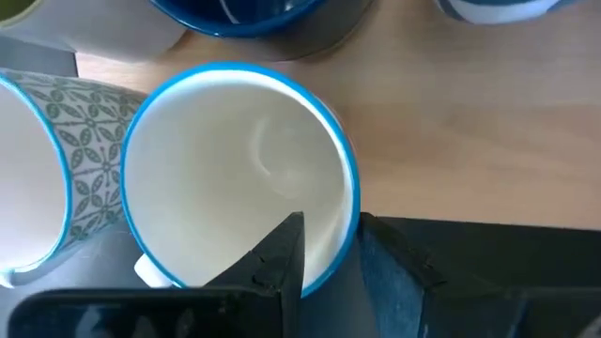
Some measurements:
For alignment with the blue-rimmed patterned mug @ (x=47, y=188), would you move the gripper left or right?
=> left
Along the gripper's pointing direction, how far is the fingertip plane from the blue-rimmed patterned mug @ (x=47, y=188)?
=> roughly 0.038 m
